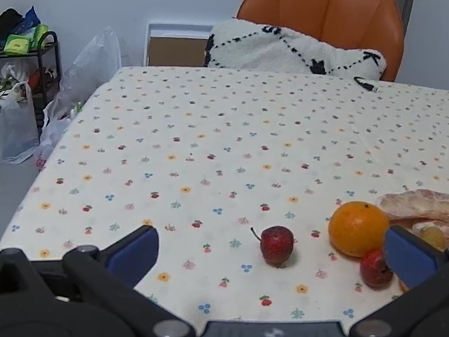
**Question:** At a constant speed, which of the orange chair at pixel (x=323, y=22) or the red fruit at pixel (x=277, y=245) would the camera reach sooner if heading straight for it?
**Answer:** the red fruit

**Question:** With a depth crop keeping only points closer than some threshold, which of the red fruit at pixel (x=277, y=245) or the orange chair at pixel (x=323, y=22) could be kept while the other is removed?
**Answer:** the red fruit

